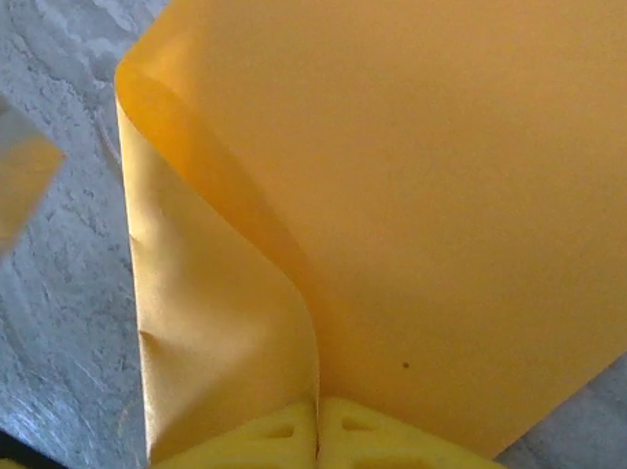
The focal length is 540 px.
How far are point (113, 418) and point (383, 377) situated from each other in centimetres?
6.8

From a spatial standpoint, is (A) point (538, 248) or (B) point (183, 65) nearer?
(A) point (538, 248)

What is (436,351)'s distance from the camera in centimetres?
8.5

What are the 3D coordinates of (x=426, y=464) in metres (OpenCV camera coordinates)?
(0.015, 0.030, 0.070)

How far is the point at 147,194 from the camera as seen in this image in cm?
10.4

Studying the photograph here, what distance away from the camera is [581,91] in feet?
0.239

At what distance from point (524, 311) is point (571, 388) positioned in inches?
0.49

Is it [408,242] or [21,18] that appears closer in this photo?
[408,242]

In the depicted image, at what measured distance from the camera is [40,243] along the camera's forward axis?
12.9 centimetres

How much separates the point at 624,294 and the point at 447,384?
29mm

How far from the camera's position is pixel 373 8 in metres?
0.085

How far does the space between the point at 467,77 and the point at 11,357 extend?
129 mm

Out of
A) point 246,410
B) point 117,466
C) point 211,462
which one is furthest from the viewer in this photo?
point 117,466

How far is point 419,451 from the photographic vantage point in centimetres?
7.1

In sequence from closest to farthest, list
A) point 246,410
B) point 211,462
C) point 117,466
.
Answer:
point 211,462 → point 246,410 → point 117,466

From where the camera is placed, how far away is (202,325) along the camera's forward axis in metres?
0.102

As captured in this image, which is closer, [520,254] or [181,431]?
[520,254]

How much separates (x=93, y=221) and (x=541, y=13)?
9.8 cm

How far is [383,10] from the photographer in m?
0.084

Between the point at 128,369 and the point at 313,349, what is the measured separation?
0.049 m

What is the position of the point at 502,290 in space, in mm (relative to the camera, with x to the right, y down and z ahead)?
(28, 8, 79)

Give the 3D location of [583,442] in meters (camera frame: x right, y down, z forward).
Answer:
(0.039, 0.030, 0.077)

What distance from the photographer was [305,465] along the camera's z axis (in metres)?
0.069
